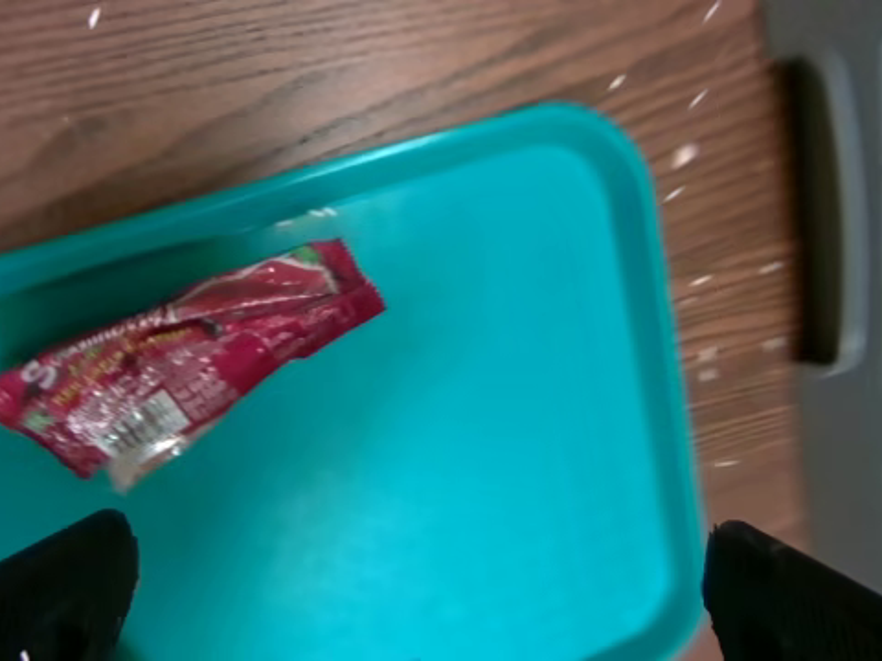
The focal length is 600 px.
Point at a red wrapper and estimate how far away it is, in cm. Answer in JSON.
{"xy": [120, 393], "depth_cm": 21.4}
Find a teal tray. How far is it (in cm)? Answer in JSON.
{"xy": [430, 505], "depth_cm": 28.0}
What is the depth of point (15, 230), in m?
0.214
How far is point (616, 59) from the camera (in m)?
0.256
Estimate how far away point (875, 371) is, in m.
0.278
